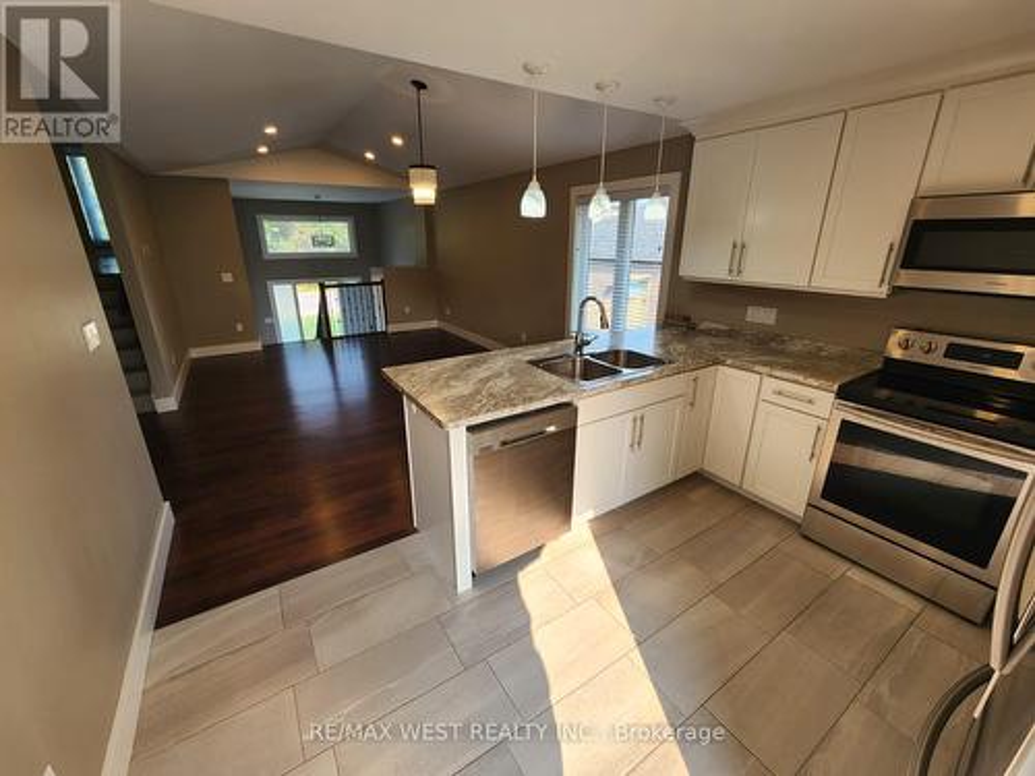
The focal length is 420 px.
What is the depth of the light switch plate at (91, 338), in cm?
177.9
